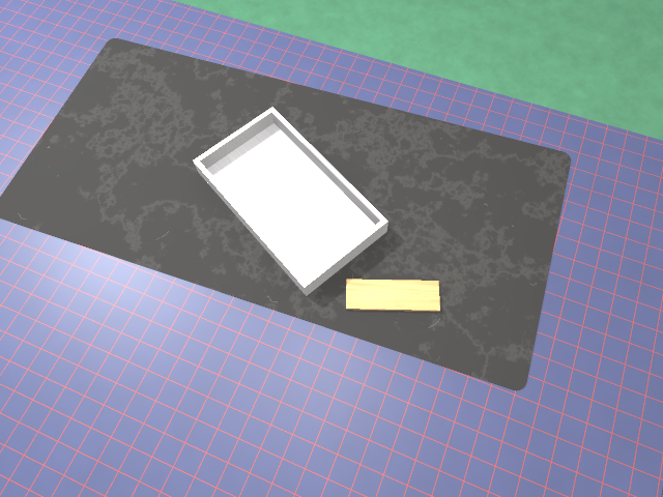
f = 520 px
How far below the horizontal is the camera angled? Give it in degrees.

66

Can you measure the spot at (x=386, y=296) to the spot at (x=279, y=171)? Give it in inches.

7.8

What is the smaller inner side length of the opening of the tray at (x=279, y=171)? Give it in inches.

4.1

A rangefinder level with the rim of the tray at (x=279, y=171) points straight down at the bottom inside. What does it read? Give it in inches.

0.8

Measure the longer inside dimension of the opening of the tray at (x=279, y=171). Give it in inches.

7.7

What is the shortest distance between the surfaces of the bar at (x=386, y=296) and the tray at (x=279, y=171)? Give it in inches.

0.6

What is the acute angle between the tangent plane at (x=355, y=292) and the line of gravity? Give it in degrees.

90

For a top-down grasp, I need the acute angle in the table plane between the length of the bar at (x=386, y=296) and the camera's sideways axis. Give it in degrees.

2

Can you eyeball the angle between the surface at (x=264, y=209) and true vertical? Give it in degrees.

90

